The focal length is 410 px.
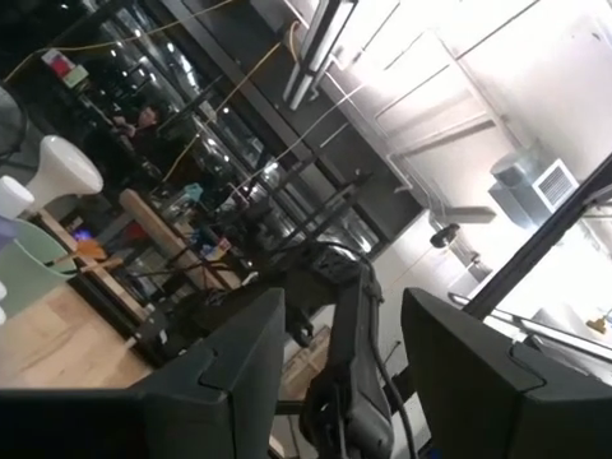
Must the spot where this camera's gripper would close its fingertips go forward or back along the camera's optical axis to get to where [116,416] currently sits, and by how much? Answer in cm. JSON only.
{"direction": "back", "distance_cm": 7.5}

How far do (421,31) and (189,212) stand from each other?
2035 millimetres

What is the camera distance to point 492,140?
10.367 feet

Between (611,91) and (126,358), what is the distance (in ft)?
8.355

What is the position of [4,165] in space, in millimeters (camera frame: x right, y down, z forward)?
(-2388, -511, 3283)

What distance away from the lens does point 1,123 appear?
2.799 m

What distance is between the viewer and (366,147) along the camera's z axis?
15.562ft

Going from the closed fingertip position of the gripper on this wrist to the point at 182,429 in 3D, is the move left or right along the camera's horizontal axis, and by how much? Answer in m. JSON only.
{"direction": "left", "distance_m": 0.024}

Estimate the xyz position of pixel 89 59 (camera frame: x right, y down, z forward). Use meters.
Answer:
(-2.152, -1.698, 4.132)

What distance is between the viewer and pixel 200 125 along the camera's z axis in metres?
4.382

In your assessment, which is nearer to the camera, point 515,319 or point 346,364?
point 346,364

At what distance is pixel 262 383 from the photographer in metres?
0.074

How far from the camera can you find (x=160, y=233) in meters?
1.947

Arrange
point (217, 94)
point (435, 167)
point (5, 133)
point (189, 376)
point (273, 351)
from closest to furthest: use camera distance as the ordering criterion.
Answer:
point (189, 376) < point (273, 351) < point (5, 133) < point (435, 167) < point (217, 94)

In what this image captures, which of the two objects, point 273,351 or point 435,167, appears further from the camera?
point 435,167

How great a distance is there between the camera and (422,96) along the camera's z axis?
135.27 inches

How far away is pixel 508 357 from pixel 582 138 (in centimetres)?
296.1

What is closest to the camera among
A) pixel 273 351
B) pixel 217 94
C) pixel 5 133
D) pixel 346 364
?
pixel 273 351

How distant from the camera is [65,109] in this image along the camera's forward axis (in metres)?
4.042

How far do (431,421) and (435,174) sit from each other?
4.284 meters

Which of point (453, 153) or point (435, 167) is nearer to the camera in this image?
point (453, 153)

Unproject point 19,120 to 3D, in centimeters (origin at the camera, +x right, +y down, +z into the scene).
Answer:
(-197.1, -75.2, 285.6)

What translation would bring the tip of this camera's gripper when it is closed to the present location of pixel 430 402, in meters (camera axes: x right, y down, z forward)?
(0.015, 0.017, -0.023)

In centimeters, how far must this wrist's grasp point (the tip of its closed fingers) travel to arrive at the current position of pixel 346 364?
26.0

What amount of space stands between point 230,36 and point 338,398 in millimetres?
4790

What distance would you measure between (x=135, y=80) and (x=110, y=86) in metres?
0.250

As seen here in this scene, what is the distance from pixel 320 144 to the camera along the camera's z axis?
465.4 cm
